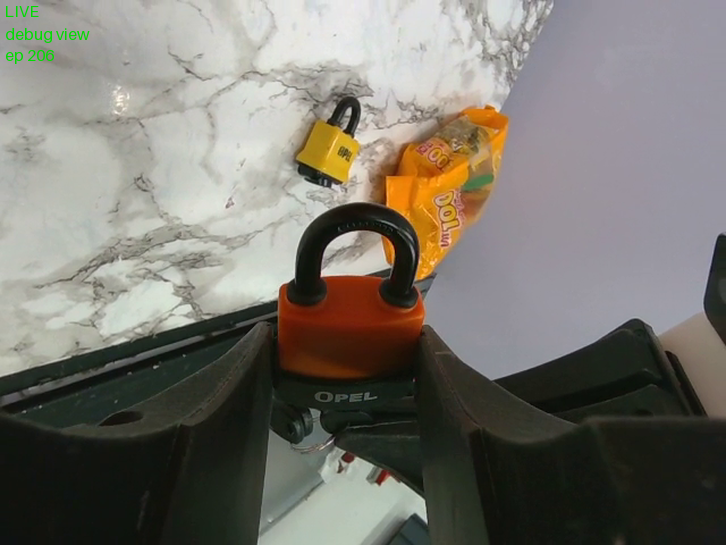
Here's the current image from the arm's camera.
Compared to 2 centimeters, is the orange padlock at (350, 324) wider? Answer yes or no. Yes
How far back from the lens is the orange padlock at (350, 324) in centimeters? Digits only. 12.1
